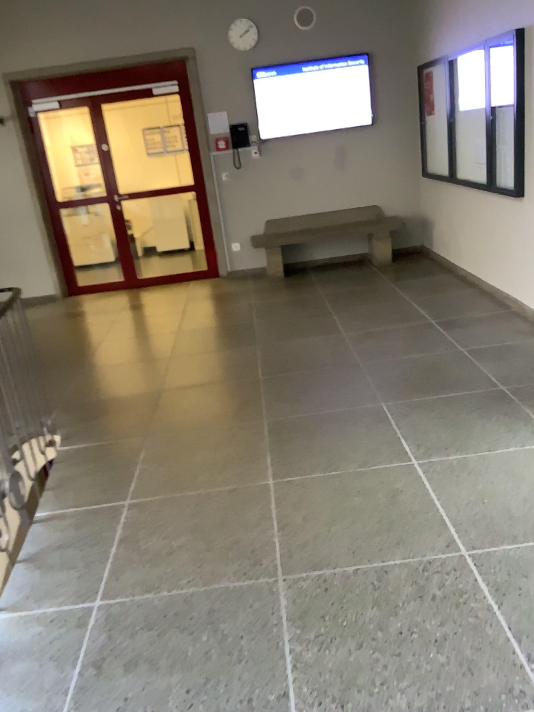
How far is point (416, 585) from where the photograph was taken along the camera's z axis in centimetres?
218

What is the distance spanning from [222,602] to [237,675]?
0.33 m

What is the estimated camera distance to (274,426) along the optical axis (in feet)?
11.5

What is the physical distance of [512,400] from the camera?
135 inches

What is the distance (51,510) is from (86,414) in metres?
1.09

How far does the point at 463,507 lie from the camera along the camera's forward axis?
2561 millimetres

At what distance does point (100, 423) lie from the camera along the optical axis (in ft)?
12.5

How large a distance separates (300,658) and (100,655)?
0.67 metres

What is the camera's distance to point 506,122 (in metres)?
4.44

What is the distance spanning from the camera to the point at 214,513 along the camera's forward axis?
277cm

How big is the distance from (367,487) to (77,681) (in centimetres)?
140

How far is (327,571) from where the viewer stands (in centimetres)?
231

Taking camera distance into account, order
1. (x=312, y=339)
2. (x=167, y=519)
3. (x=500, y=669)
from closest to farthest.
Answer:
1. (x=500, y=669)
2. (x=167, y=519)
3. (x=312, y=339)

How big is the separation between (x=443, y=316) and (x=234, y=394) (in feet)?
6.31

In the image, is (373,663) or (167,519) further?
(167,519)

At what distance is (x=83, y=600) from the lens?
7.66 feet

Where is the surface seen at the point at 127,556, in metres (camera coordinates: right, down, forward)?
(-0.57, 0.82, 2.55)

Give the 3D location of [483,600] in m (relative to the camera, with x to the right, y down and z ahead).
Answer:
(0.72, 0.81, 2.08)

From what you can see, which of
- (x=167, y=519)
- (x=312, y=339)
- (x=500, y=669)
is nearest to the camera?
(x=500, y=669)

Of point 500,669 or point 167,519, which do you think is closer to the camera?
point 500,669

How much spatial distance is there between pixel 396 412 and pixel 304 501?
0.96m

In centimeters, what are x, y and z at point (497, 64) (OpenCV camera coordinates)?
(167, -211, 445)
